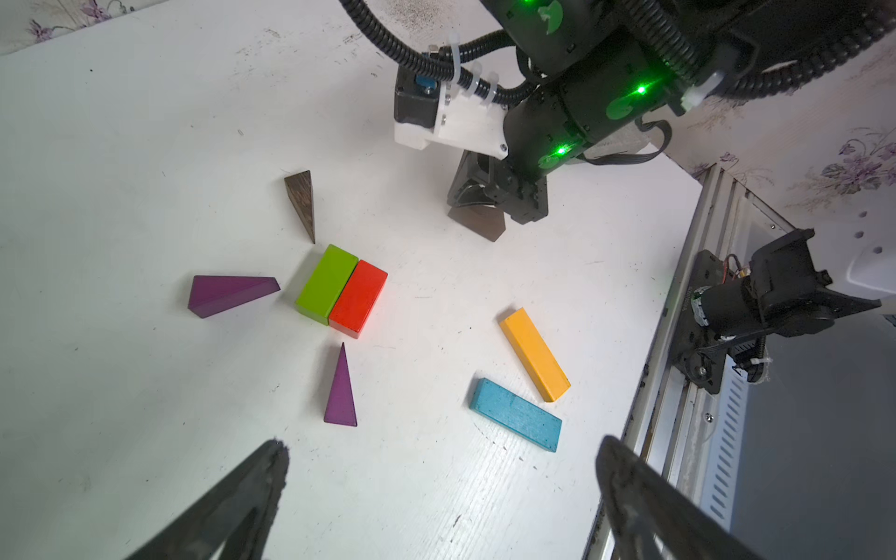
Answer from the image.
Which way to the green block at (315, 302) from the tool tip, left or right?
Confirmed: left.

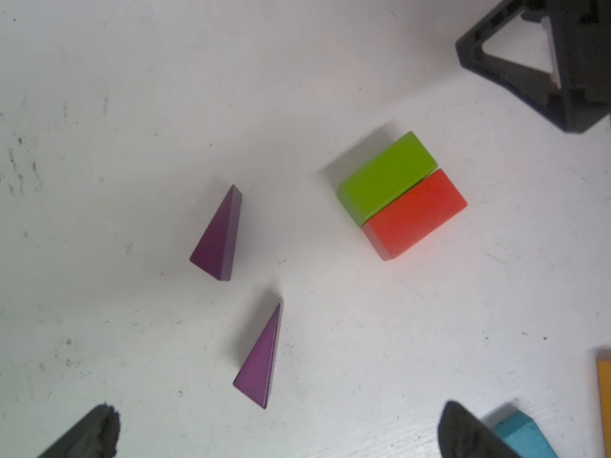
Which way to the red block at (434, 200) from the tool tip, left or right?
Confirmed: right.

